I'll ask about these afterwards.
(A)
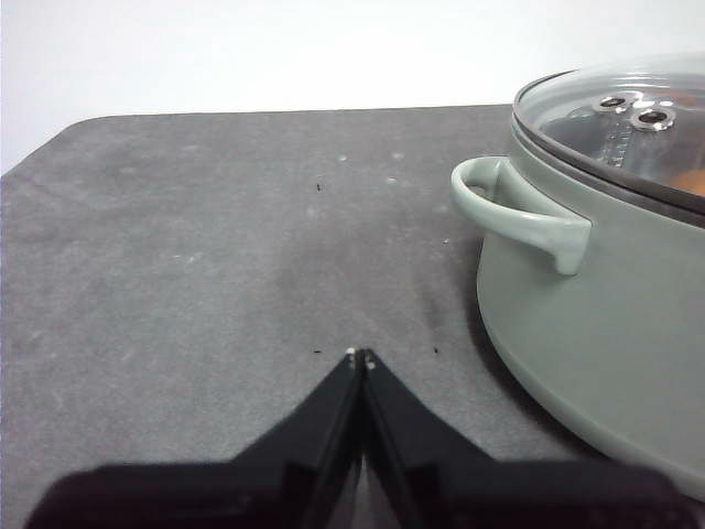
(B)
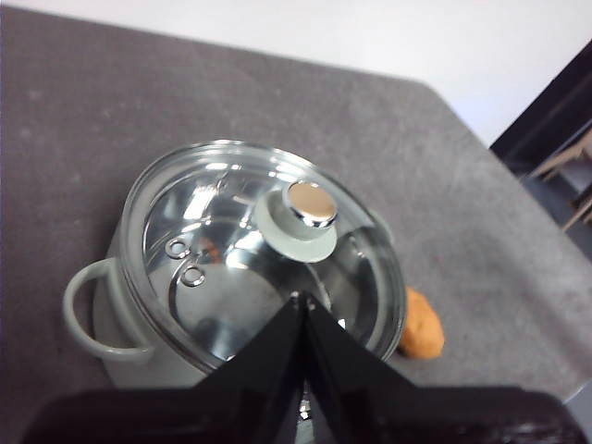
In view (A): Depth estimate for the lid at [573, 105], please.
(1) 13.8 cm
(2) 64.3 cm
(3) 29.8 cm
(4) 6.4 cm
(3)
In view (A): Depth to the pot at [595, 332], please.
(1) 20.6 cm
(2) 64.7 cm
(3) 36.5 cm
(1)
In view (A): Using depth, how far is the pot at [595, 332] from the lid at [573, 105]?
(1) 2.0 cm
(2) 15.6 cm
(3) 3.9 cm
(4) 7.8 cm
(2)
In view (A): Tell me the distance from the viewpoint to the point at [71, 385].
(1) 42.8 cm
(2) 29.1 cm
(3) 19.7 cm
(2)
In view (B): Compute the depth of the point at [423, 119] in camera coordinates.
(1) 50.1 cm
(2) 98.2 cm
(2)
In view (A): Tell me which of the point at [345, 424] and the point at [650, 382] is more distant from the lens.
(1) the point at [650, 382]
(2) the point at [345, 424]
(1)
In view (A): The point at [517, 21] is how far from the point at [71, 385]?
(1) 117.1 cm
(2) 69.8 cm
(2)
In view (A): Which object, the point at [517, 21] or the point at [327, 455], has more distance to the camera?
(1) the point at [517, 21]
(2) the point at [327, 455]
(1)
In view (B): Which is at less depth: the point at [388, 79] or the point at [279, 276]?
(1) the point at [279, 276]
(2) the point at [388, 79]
(1)
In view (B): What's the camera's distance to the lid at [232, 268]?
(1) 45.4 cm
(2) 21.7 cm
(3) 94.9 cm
(1)
